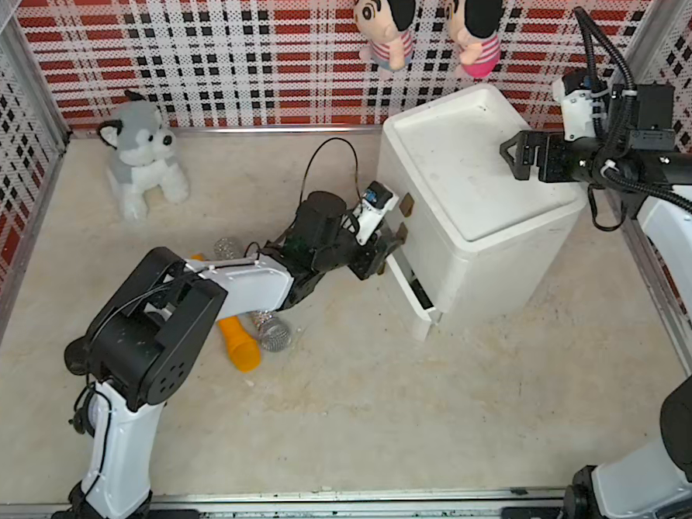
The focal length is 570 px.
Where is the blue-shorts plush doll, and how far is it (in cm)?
(385, 6), 93.0 cm
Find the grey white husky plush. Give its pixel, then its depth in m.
(139, 168), 1.027 m
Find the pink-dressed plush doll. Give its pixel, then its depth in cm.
(473, 10), 93.7 cm
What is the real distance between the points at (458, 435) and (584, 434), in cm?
19.0
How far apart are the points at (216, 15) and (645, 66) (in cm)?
83.0
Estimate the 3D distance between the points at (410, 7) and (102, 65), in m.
0.62
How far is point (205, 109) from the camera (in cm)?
126.0
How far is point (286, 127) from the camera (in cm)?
126.9
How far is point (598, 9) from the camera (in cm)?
105.7
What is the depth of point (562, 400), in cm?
86.8
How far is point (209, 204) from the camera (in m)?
1.12
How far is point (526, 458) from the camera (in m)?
0.83
